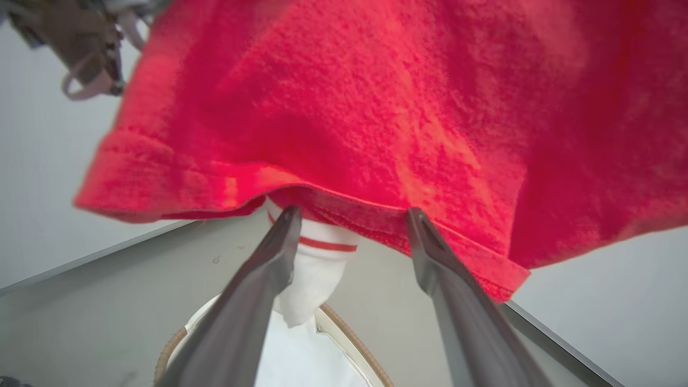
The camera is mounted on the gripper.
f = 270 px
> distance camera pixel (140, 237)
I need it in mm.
538
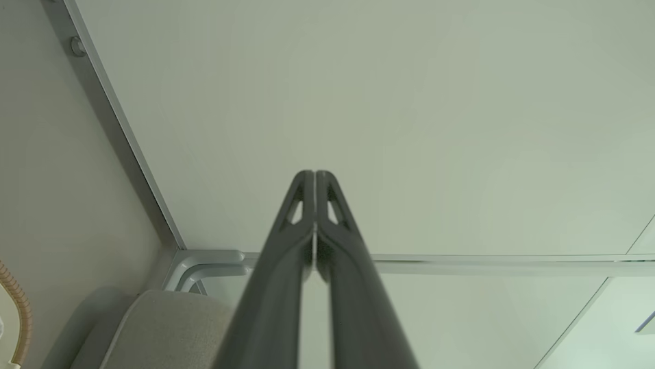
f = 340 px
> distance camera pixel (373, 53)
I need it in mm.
537
